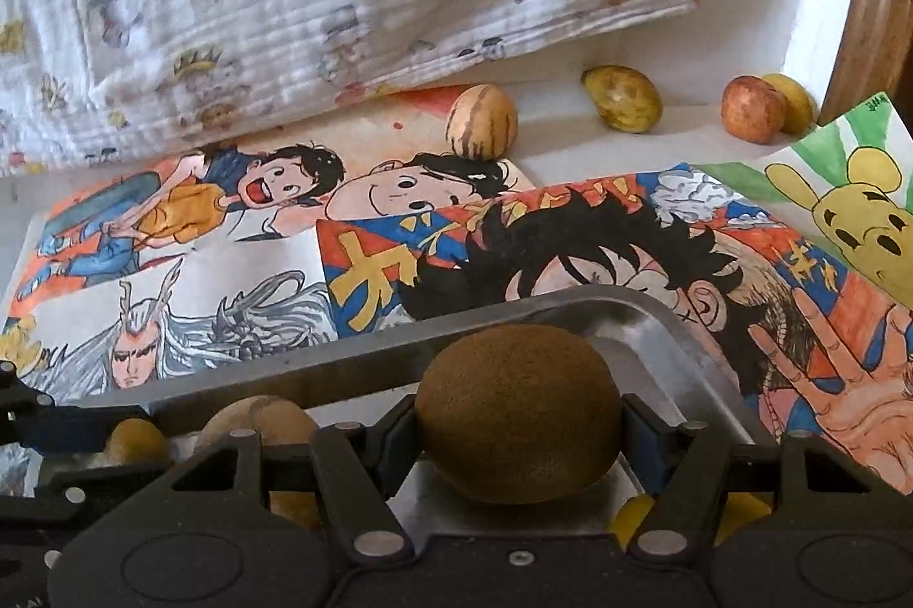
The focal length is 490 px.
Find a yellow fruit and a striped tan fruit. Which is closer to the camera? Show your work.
Yellow fruit: pixel (792, 99), depth: about 40.0 cm
Striped tan fruit: pixel (482, 122), depth: about 30.8 cm
Depths: 30.8 < 40.0
Closer: striped tan fruit
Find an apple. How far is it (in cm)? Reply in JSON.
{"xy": [753, 109], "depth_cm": 37.3}
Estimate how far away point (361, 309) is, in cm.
21.6
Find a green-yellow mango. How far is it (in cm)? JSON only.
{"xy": [623, 97], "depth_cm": 35.9}
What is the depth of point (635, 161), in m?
0.351
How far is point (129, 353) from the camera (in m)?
0.179
